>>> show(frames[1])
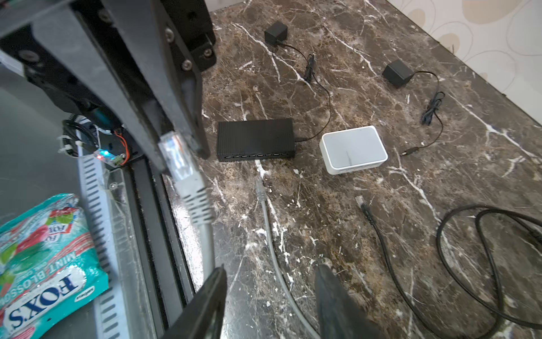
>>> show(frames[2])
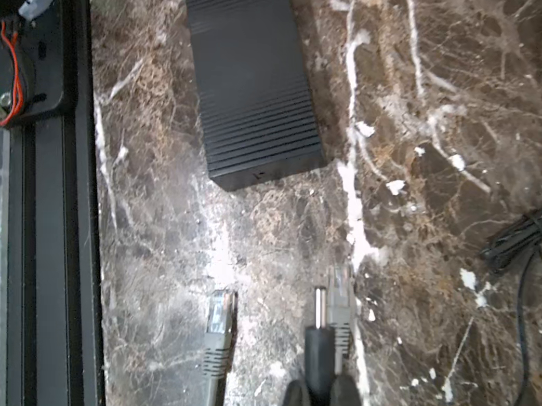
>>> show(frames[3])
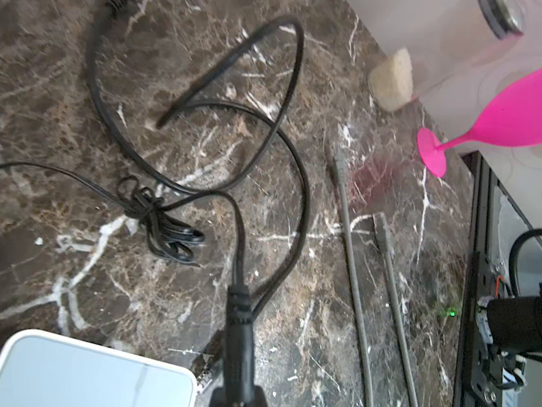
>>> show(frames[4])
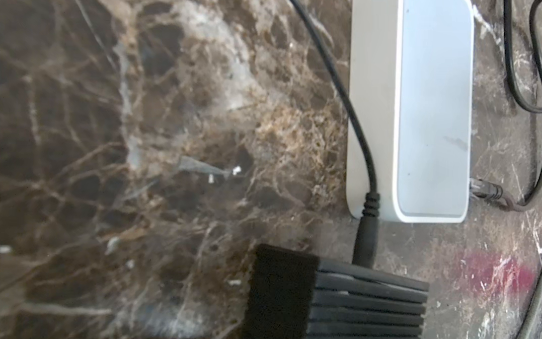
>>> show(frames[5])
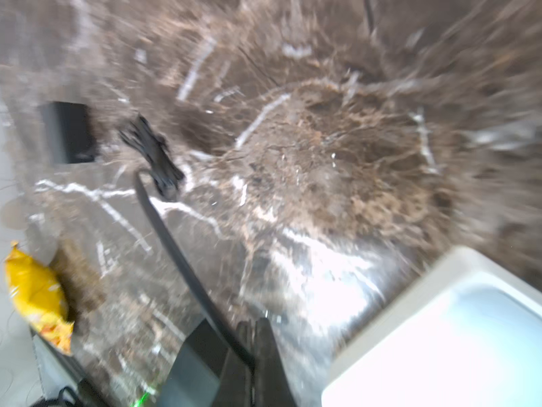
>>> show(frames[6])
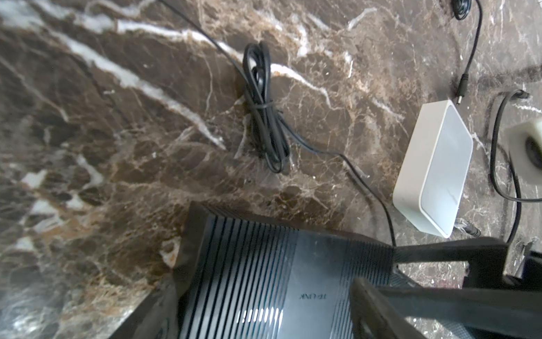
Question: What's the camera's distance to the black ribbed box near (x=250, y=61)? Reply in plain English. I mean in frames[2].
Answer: The depth of the black ribbed box near (x=250, y=61) is 8.4in.

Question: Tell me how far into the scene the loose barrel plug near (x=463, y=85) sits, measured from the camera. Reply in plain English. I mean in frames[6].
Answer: The loose barrel plug near (x=463, y=85) lies at roughly 10.5in from the camera.

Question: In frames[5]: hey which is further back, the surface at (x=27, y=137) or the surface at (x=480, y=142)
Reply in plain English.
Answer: Out of the surface at (x=27, y=137) and the surface at (x=480, y=142), the one further from the camera is the surface at (x=27, y=137).

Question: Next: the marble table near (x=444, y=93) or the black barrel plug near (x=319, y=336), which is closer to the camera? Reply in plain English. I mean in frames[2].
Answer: When the marble table near (x=444, y=93) and the black barrel plug near (x=319, y=336) are compared by distance to the camera, the closer is the black barrel plug.

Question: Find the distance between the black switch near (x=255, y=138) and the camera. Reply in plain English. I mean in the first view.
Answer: Measured from the camera, the black switch near (x=255, y=138) is 13.4in away.

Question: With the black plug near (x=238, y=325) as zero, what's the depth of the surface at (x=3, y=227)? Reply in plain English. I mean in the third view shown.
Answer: Depth-wise, the surface at (x=3, y=227) exceeds the black plug near (x=238, y=325) by 3.4in.

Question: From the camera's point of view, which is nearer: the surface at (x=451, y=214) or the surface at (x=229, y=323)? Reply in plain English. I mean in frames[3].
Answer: Checking the surface at (x=451, y=214) against the surface at (x=229, y=323), the one with less depth is the surface at (x=229, y=323).

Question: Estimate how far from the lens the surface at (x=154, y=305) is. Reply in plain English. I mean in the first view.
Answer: The surface at (x=154, y=305) appears at a camera distance of 10.4in.

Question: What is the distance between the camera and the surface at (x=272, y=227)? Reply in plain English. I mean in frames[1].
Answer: Looking through the camera, the surface at (x=272, y=227) is about 12.0in away.

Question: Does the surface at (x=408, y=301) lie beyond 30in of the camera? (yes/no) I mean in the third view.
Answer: No.

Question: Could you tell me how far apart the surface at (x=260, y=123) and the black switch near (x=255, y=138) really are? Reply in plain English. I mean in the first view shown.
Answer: The surface at (x=260, y=123) and the black switch near (x=255, y=138) sit about 1.2in from each other.

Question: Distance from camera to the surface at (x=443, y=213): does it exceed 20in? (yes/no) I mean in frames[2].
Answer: No.

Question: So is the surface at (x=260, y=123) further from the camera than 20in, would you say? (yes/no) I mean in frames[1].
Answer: No.

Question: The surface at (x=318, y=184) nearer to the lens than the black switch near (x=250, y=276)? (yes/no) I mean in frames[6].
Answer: No.

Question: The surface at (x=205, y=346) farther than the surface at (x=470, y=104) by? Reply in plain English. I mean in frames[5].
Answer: From the viewpoint, the surface at (x=205, y=346) is farther than the surface at (x=470, y=104) by approximately 2.8in.

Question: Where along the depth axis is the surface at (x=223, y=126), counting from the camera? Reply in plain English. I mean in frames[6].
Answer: In camera coordinates, the surface at (x=223, y=126) has a depth of 4.9in.

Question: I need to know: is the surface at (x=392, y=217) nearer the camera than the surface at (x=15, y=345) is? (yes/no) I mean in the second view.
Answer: Yes.

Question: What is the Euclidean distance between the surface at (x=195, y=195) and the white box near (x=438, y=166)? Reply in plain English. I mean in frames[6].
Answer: The surface at (x=195, y=195) and the white box near (x=438, y=166) are 8.1in apart.

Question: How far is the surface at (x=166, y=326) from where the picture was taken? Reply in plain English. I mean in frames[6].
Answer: Looking through the camera, the surface at (x=166, y=326) is about 3.3in away.

